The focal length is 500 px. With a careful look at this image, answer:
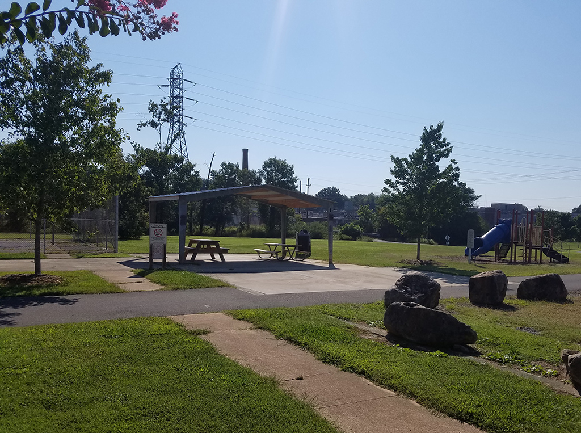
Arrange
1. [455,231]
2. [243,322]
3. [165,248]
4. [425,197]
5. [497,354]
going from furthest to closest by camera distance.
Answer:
1. [455,231]
2. [425,197]
3. [165,248]
4. [243,322]
5. [497,354]

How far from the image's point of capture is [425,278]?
9.61m

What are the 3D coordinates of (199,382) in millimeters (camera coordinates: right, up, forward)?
(-873, -1593, 4836)

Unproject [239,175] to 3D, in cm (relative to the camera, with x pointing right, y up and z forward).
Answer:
(-742, 599, 7294)

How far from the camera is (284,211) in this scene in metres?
26.2

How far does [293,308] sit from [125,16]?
23.0ft

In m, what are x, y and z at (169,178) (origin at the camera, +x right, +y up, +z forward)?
(-13.41, 4.23, 56.12)

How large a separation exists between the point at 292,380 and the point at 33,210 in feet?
30.1

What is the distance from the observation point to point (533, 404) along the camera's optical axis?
4609 mm

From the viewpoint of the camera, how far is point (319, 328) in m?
7.47

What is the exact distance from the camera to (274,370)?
5.54 metres

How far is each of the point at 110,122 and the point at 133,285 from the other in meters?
3.99

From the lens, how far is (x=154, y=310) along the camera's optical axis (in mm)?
8883

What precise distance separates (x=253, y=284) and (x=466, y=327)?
7255 millimetres

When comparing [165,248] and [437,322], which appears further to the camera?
[165,248]

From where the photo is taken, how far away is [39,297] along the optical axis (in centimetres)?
990

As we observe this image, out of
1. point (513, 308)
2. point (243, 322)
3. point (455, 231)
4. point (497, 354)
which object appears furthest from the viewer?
point (455, 231)

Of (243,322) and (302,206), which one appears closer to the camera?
(243,322)

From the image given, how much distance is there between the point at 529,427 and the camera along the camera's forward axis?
408 cm

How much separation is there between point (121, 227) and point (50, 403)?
116 feet

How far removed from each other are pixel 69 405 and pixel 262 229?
177 ft

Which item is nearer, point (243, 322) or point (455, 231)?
point (243, 322)

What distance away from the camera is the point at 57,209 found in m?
12.1
